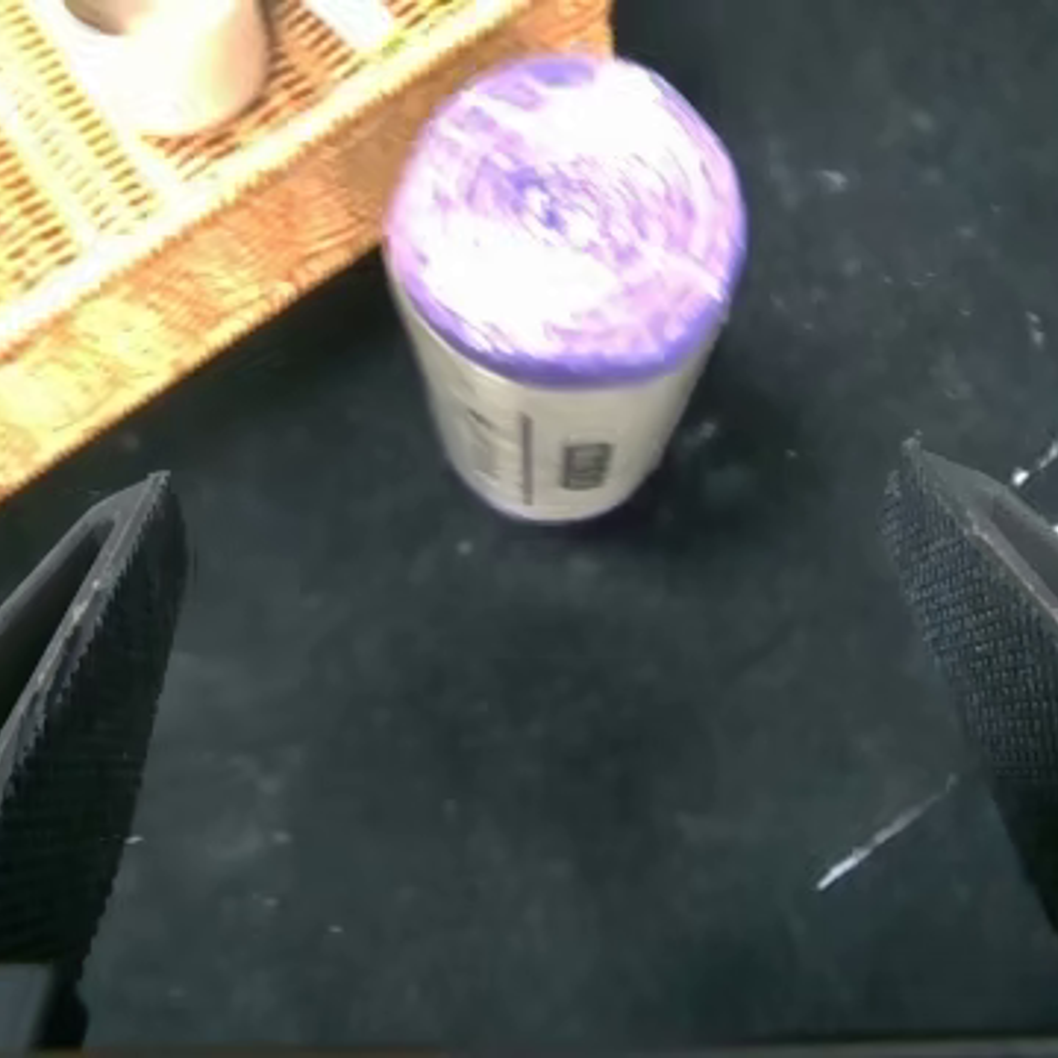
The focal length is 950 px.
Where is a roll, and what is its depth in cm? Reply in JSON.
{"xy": [565, 289], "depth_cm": 16.3}
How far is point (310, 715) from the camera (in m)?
0.262
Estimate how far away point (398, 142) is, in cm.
25.6
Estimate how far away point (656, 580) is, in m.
0.267
